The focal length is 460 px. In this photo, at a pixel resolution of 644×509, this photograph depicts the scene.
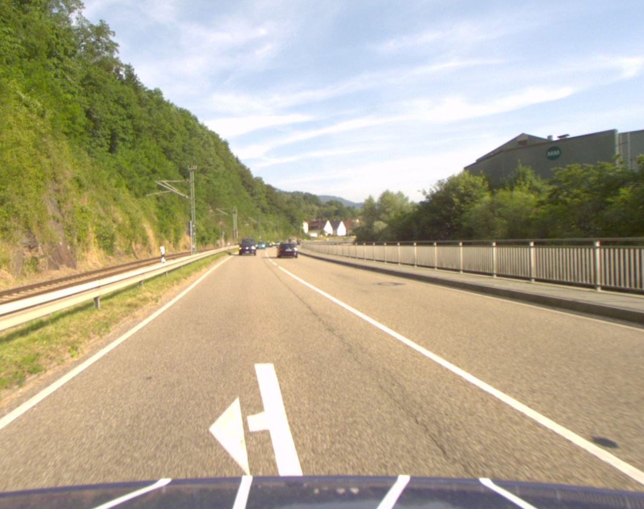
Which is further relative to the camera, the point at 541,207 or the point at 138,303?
the point at 541,207

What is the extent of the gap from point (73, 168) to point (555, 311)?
34.5 m

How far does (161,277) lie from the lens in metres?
17.1

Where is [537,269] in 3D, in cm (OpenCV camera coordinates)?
(566, 40, 1378)

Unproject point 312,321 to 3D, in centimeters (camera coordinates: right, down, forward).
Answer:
(-29, 136, 957)

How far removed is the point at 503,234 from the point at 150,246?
130ft

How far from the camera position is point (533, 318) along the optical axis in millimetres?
9898

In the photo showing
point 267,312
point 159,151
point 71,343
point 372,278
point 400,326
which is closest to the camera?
point 71,343

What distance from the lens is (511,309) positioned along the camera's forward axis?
1120cm

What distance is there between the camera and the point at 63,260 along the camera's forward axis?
1043 inches

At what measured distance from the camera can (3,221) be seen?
63.7 feet

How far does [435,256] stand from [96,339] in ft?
51.4

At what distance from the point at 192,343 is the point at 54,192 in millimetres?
25863

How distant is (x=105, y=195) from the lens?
1664 inches

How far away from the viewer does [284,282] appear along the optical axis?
59.8 ft

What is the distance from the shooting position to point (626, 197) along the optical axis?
42489mm

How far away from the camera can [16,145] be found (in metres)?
21.1

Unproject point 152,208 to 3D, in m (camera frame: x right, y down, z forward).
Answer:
(-22.76, -6.01, 58.43)

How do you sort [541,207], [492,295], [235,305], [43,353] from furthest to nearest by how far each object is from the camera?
[541,207] > [492,295] > [235,305] > [43,353]

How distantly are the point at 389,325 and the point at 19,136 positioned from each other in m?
27.2

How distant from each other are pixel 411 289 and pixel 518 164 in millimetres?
68172

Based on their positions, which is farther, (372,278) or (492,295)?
(372,278)

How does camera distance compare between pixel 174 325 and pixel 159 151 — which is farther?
pixel 159 151
